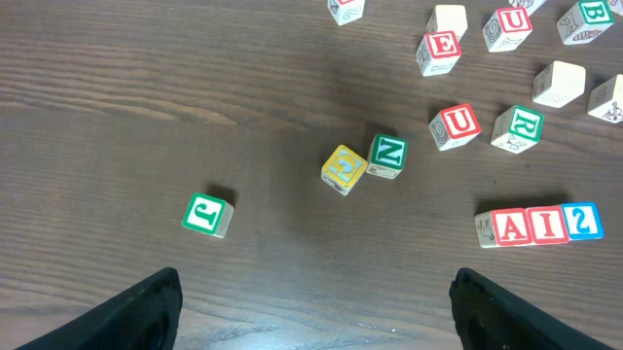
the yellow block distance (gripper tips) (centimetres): 18.5
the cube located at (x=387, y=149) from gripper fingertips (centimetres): 20.2
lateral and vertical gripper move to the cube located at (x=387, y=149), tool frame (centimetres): 6.5 right, 2.9 down
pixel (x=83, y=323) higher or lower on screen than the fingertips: lower
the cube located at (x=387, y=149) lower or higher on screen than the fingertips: higher
